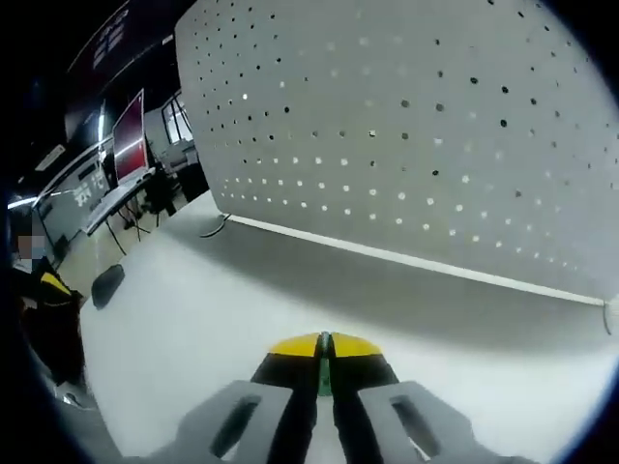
The surface at (422,379) and the surface at (172,354): which of them is farther from the lens?

Seen from the camera, of the surface at (422,379) and the surface at (172,354) the further one is the surface at (172,354).

The white pegboard mounting plate @ (416,125) is how far from the camera in mm? Roughly is fine.

The image puts the white pegboard mounting plate @ (416,125) at a depth of 121 mm.

Which has the larger distance to the camera, the surface at (317,342) or the surface at (246,207)?

Between the surface at (317,342) and the surface at (246,207), the one lying at greater depth is the surface at (246,207).

How far would I have to move to get from the white pegboard mounting plate @ (416,125) to the surface at (422,379) in a straight line in mm? Roughly is fine.

Taking depth into account, the white pegboard mounting plate @ (416,125) and the surface at (422,379) are 187 mm apart.

I want to know how far the surface at (424,86) is from the camera. I need it in mm. Roughly is fine.

The surface at (424,86) lies at roughly 99 mm from the camera.

